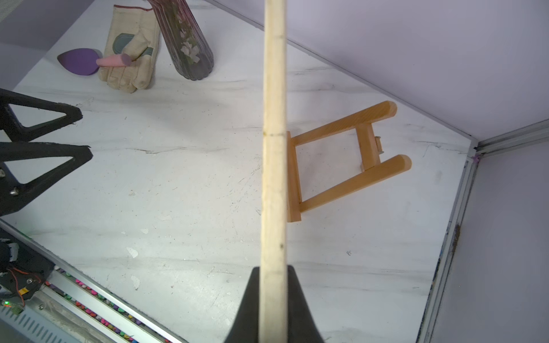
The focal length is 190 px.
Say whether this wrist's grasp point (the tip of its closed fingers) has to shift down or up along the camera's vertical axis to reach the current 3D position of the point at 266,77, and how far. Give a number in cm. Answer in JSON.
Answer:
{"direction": "up", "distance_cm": 8.2}

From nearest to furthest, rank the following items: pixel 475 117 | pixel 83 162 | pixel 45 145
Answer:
pixel 45 145 → pixel 83 162 → pixel 475 117

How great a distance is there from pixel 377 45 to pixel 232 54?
372 millimetres

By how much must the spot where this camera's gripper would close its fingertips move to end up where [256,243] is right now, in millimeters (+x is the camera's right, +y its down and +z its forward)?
(-34, 111, 344)

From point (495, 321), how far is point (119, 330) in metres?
0.75

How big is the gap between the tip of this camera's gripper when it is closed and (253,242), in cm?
36.4

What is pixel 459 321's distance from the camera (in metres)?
0.42

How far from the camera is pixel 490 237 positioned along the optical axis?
0.44 m

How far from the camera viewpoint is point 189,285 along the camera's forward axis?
414mm

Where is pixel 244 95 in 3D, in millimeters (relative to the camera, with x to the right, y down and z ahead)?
(-71, -179, 515)

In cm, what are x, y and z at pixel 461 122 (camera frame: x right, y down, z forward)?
(52.2, -11.4, 52.4)

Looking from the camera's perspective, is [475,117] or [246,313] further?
[475,117]

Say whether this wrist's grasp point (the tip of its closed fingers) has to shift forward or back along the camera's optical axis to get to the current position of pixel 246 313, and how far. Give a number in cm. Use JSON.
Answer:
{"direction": "back", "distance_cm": 2.9}

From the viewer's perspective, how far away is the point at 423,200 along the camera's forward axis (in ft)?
1.58

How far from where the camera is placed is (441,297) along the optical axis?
45.4 cm

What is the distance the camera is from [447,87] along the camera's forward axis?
466mm

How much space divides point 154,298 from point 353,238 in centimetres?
45.4

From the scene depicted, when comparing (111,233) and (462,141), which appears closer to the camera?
(111,233)

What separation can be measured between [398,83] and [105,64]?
76.3 centimetres

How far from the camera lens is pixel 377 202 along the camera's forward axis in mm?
474

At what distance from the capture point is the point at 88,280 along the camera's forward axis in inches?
16.08

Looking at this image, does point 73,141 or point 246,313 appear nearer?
point 246,313

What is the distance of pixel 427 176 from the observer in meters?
0.49

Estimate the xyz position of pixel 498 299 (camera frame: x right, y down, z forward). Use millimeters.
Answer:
(453, 246, 383)

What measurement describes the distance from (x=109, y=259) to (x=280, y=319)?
0.52m

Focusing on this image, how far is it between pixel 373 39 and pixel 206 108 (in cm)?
44.0

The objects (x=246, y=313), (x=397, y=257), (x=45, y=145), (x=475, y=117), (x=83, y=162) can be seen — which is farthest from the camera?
(x=475, y=117)
